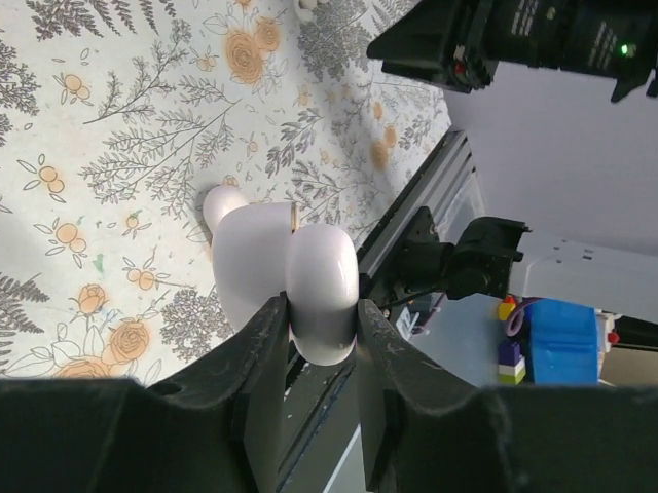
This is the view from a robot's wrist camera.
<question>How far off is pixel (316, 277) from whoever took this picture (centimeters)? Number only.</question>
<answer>12.9</answer>
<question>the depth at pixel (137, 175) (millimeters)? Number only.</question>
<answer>306</answer>
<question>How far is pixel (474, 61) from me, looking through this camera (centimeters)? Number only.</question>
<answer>34.8</answer>
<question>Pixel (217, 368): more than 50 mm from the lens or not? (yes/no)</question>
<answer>yes</answer>
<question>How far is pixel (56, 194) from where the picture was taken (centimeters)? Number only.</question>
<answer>26.6</answer>
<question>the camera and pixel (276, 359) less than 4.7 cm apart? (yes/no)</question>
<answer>no</answer>
